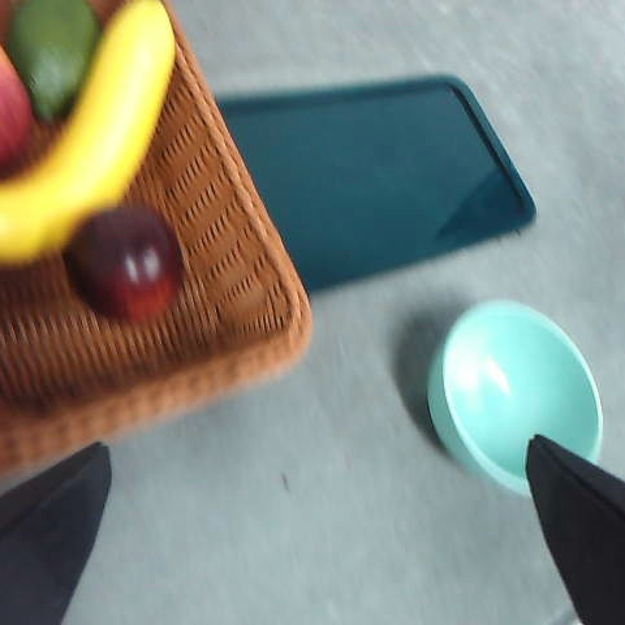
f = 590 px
Operator: If the goal is to get the plum near column 125, row 263 farther from the photo's vertical midline, should I tap its right or left side?
Robot: Right.
Operator: Looking through the wrist camera, on which side of the gripper would you find the plum near column 125, row 263: right or left?
Robot: Left.
Operator: If the banana near column 65, row 143 were pushed directly toward the centre of the photo, which way would it move in the image, right or left?
Robot: Right.
